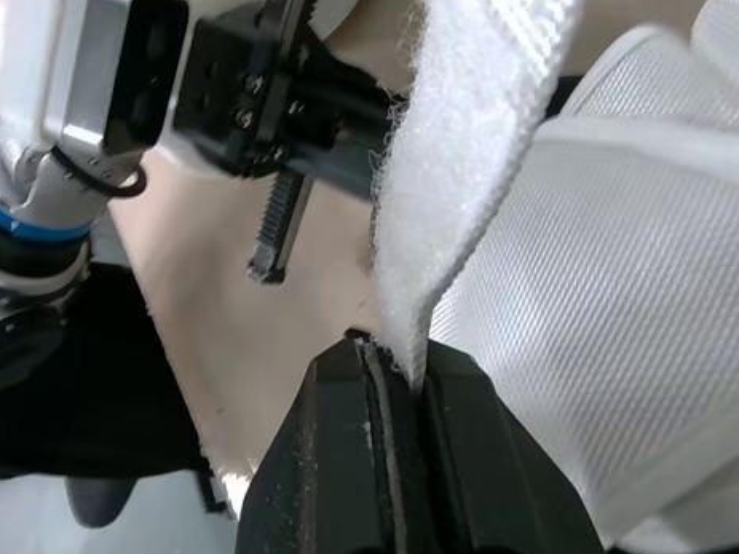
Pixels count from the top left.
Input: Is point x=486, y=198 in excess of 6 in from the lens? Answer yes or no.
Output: No.
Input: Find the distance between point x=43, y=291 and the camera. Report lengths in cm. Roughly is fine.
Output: 31 cm.
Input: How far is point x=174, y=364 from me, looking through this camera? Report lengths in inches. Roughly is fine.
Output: Maybe 13 in.
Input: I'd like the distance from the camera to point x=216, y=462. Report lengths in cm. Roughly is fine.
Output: Close to 28 cm.
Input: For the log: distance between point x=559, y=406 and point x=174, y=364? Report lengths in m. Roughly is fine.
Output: Around 0.24 m, point to point.
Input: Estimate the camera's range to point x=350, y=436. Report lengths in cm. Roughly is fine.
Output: Close to 6 cm.
